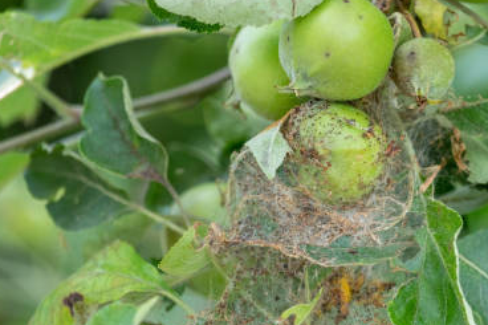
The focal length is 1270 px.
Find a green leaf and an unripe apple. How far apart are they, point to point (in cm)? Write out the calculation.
Green leaf: at (60, 37), depth ≈ 50.1 cm
Unripe apple: at (337, 48), depth ≈ 38.7 cm
Offset in the image plane ≈ 10.9 cm
Depth offset = 50.1 - 38.7 = 11.4 cm
Total distance = √(offset in the image plane² + depth offset²) = √(10.9² + 11.4²) = 15.8 cm
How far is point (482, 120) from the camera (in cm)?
42.6
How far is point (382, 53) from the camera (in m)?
0.395
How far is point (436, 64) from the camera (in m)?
0.400
